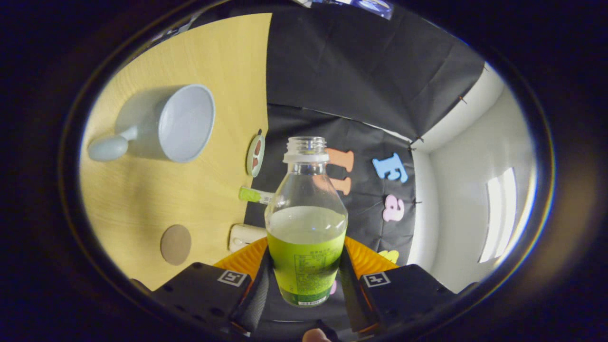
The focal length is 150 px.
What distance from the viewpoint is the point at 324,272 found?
9.9 cm

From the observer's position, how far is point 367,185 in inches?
40.69

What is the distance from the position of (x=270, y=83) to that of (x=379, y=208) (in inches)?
50.13

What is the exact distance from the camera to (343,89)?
903 mm

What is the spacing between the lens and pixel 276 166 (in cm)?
87.4

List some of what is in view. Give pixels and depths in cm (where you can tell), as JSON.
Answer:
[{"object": "small round dish", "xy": [255, 156]}, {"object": "round brown coaster", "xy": [175, 244]}, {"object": "green-and-white tube", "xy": [254, 195], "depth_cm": 58.5}, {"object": "clear bottle", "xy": [306, 223]}, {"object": "wooden table", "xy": [142, 199]}, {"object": "pale blue-grey cup", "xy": [166, 123]}]

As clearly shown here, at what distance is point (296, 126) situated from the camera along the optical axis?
3.233 feet

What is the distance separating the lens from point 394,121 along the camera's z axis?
112.8 cm

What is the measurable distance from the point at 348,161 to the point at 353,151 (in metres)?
0.11

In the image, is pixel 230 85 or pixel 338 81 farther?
pixel 338 81

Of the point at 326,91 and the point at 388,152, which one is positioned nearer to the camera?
the point at 326,91

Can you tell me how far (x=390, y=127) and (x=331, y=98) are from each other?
25.13 inches

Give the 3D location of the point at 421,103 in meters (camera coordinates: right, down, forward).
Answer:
(1.001, -0.719, 0.916)

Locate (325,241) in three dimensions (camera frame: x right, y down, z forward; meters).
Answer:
(0.011, 0.052, 0.093)

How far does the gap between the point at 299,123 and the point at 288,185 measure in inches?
38.41

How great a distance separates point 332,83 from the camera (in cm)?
86.2

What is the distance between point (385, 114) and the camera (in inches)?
42.36

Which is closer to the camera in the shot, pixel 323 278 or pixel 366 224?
pixel 323 278
